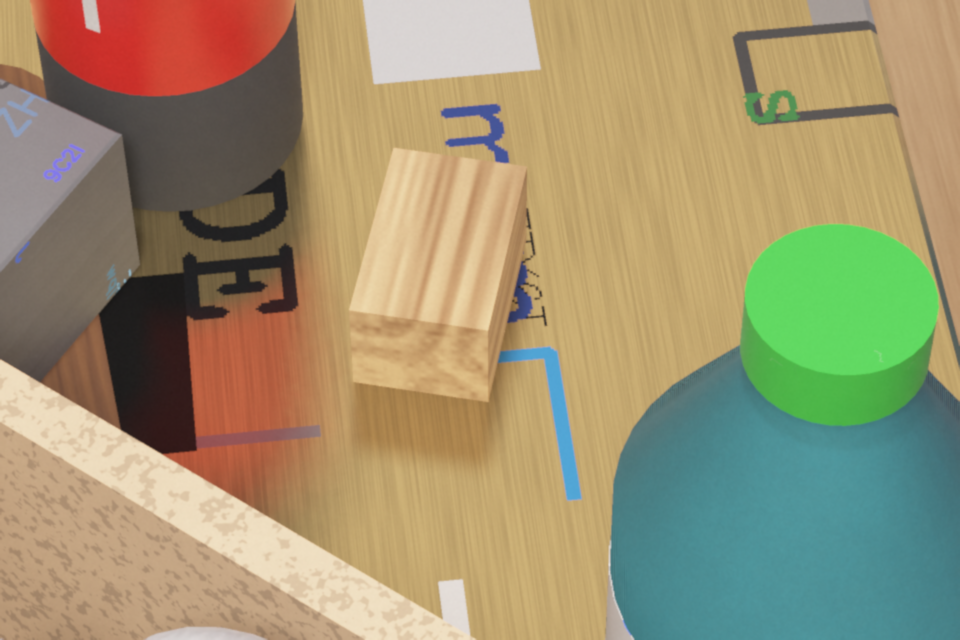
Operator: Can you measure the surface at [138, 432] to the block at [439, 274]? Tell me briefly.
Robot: My estimate is 3.0 inches.
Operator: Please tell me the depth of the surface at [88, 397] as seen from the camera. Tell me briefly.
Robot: It's about 28.2 inches away.
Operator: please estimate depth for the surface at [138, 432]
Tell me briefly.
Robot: It's roughly 28.0 inches from the lens.
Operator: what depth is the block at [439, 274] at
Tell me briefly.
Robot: Approximately 27.7 inches.
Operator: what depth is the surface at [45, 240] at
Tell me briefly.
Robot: Somewhere near 27.2 inches.
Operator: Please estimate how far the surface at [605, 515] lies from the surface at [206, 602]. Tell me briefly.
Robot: approx 6.0 inches
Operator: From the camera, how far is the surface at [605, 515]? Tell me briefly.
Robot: Approximately 27.4 inches.
